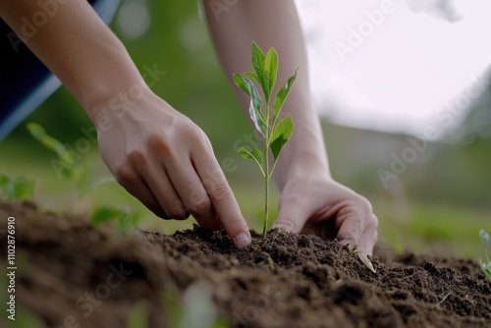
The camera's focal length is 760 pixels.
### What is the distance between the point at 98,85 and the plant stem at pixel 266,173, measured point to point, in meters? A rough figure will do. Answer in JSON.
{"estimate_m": 0.16}

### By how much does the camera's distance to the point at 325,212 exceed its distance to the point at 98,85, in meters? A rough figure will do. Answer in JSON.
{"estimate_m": 0.16}

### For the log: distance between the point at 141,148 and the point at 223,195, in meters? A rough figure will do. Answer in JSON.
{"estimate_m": 0.08}

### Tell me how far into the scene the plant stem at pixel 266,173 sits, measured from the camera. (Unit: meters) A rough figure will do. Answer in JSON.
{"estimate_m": 0.64}

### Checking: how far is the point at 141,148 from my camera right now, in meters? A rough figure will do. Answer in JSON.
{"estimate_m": 0.61}

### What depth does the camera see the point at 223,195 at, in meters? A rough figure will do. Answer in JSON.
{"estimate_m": 0.63}

